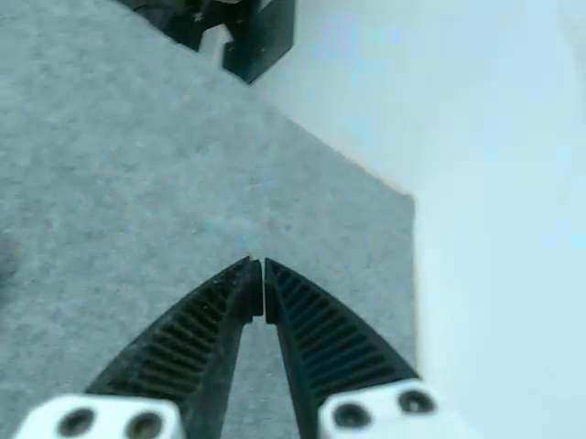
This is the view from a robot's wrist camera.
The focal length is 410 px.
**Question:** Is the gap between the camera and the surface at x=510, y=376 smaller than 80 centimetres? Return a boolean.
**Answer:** true

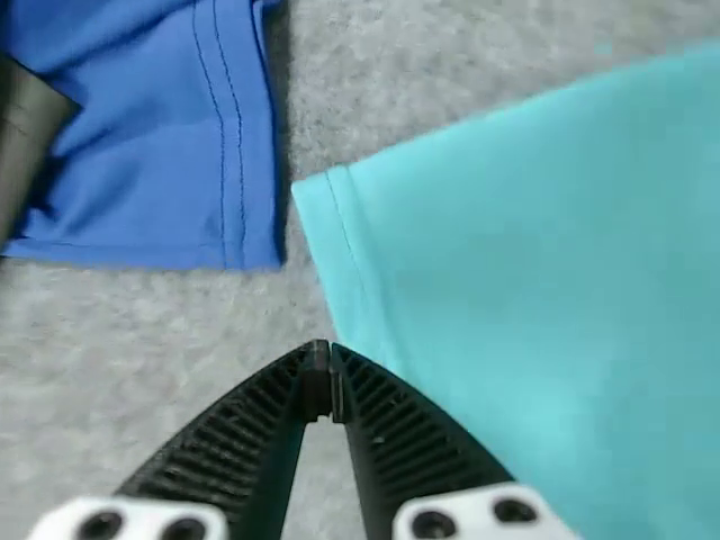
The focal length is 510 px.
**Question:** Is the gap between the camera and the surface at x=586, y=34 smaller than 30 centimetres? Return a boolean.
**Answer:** true

